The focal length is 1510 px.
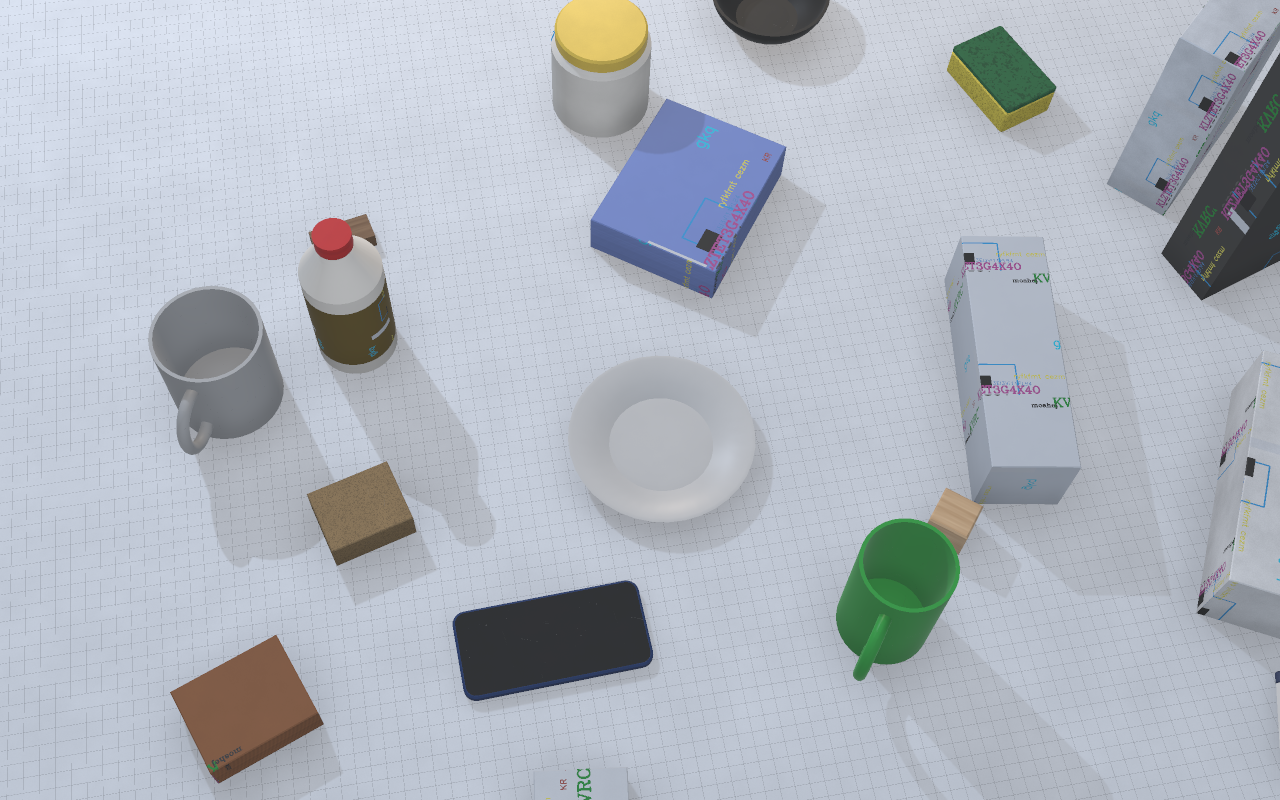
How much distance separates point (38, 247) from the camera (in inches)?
51.80

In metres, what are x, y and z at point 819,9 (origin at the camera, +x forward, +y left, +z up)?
(1.446, -0.172, 0.373)

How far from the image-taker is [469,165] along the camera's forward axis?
137.4 cm

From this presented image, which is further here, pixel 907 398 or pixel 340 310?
pixel 907 398

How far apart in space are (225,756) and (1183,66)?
36.25 inches

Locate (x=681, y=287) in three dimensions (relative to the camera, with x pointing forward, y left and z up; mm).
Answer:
(1318, -36, 98)

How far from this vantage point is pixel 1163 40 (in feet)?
4.835

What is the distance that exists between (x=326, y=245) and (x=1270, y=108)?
72.5 centimetres

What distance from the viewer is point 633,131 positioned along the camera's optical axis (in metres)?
1.398

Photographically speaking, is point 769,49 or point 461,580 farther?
point 769,49

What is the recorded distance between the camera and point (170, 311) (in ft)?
3.900

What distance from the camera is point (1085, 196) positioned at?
1.379 m

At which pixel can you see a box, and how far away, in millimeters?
[362,513], 1173 millimeters

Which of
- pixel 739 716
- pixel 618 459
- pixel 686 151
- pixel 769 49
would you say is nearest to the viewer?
pixel 739 716

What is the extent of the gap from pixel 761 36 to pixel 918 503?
1.561 ft

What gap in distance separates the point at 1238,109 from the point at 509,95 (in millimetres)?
686

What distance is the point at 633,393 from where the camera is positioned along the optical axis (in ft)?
4.121

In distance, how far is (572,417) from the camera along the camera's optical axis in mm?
1233
